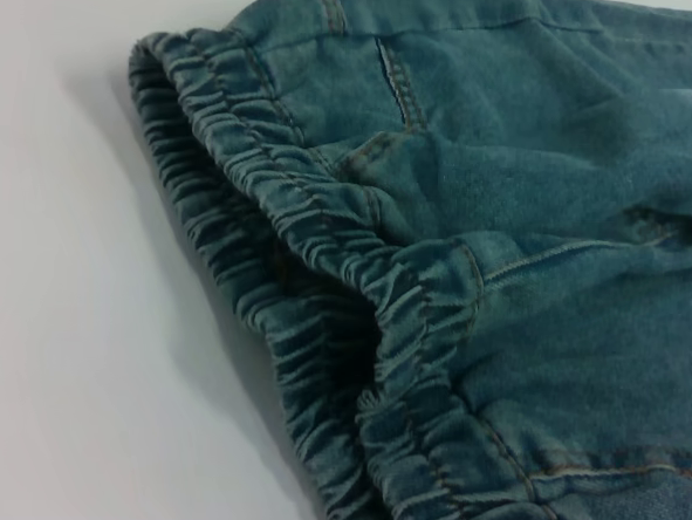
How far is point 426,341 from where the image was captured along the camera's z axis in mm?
217

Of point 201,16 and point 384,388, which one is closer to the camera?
point 384,388

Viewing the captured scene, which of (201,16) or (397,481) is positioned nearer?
(397,481)

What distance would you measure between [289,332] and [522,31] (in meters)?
0.240

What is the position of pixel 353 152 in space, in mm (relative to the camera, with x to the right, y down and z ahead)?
(3, -39, 261)

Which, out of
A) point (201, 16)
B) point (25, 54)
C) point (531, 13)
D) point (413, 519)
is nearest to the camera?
point (413, 519)

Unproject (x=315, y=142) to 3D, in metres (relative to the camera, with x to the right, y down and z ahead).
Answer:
(-0.011, -0.043, 0.262)

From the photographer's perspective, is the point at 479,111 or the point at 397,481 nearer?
the point at 397,481

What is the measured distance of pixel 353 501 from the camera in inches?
7.95

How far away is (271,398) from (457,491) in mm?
60

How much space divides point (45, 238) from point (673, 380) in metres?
0.229

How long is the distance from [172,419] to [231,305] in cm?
4.1

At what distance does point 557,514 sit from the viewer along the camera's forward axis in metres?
0.206

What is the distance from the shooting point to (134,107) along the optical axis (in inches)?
10.03

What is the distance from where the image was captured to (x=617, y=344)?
0.898 ft

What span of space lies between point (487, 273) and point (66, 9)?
0.183m

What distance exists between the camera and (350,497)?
202 mm

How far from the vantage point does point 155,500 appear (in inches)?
7.26

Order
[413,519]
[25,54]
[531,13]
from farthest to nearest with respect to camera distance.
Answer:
[531,13] > [25,54] > [413,519]

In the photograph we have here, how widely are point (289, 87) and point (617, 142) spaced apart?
14.2 centimetres

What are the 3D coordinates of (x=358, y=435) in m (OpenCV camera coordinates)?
(0.004, 0.052, 0.210)

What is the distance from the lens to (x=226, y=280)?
0.735 ft

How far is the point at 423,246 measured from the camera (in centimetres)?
22.9
